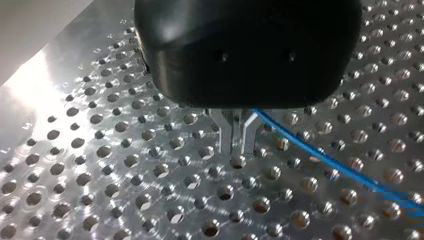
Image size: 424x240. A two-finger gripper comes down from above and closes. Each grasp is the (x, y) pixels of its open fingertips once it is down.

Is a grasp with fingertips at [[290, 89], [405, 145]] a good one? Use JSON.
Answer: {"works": false, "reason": "misses"}

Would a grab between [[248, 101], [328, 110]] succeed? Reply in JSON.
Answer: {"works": false, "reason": "misses"}

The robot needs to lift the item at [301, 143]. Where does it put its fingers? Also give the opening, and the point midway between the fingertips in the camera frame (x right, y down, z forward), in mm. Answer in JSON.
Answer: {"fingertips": [[263, 127], [386, 187]], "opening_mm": 71, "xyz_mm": [58, 14, 169]}

